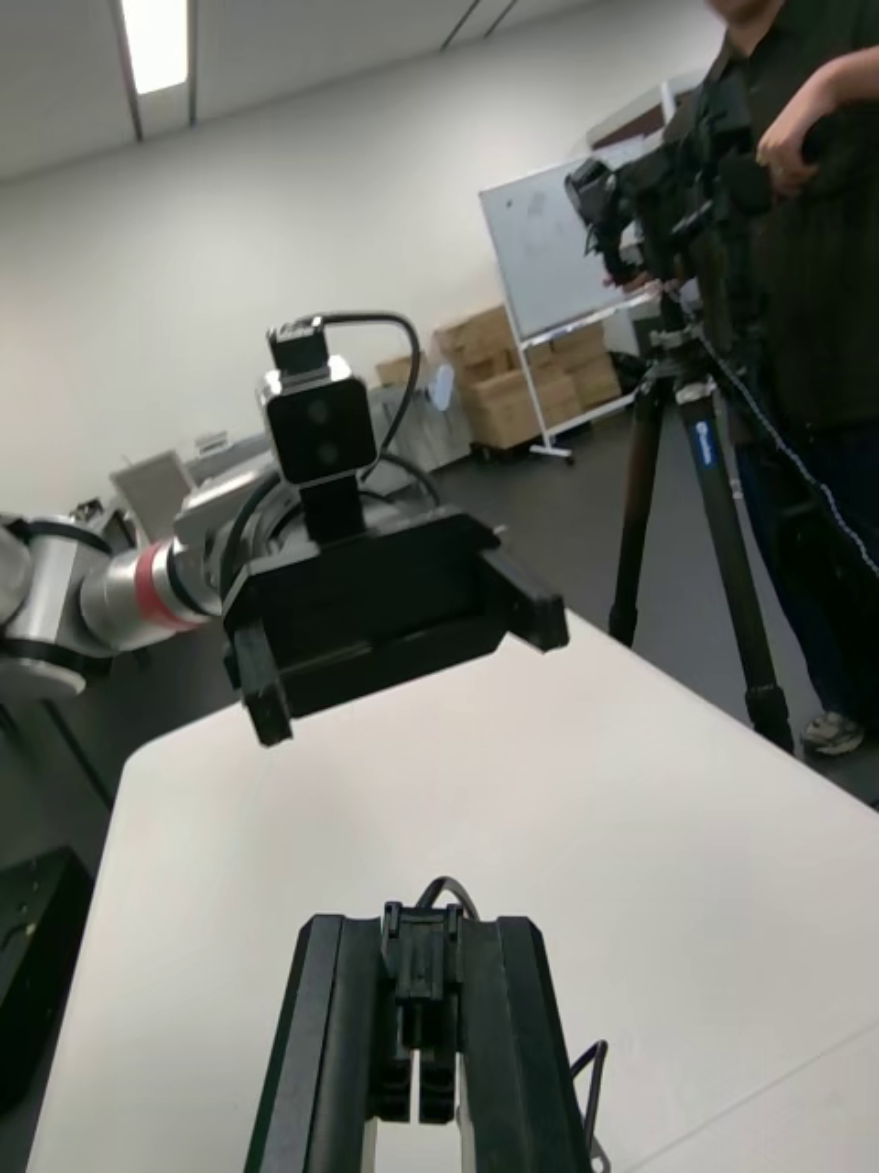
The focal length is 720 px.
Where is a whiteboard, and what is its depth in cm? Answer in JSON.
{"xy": [539, 242], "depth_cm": 431.9}
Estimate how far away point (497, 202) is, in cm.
422.4
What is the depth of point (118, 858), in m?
0.895
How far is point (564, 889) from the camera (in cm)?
61.6
